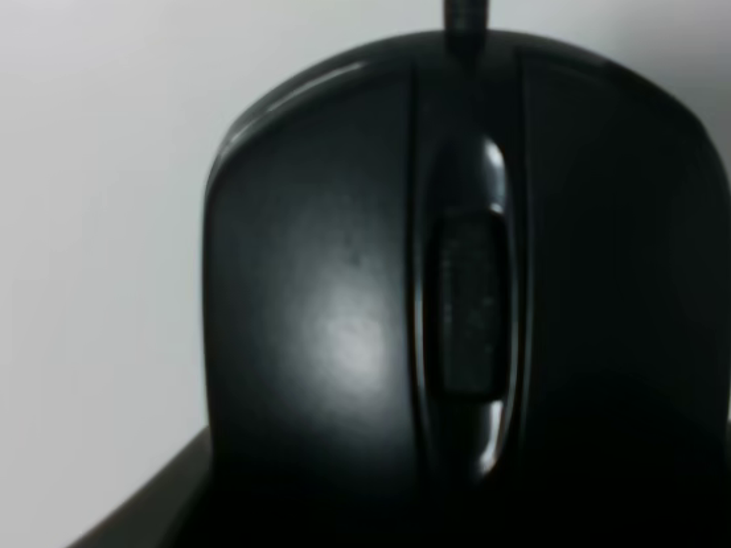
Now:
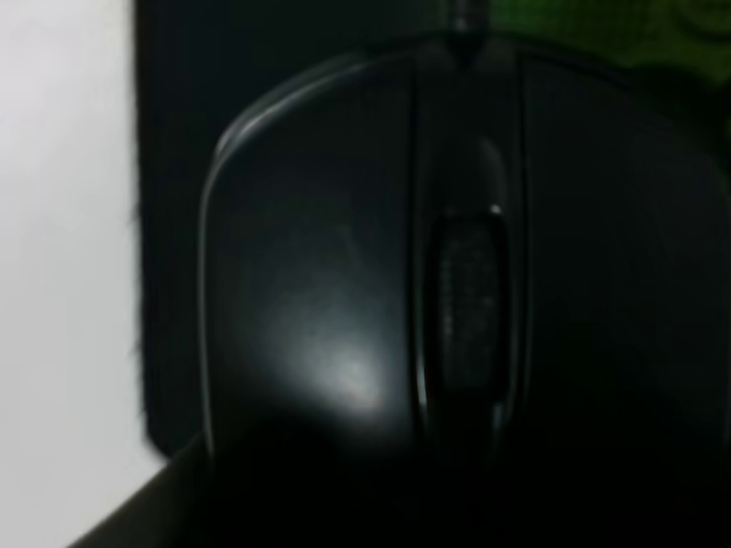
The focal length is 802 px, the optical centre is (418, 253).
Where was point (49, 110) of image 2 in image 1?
out of view
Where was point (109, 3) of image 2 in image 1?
out of view
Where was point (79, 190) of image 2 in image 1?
out of view
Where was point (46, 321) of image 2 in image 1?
out of view
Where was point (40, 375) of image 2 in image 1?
out of view
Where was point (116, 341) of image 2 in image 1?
out of view
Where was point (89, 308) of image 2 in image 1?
out of view
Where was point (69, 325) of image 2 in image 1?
out of view
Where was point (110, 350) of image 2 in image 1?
out of view
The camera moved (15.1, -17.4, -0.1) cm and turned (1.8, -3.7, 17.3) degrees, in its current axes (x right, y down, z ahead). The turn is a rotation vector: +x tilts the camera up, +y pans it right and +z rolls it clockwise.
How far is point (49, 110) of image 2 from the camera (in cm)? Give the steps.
In image 1: out of view, so can't triangulate
Depth by eye ≈ 16.6 cm
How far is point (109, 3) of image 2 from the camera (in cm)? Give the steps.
In image 1: out of view, so can't triangulate
Depth by eye ≈ 16.1 cm
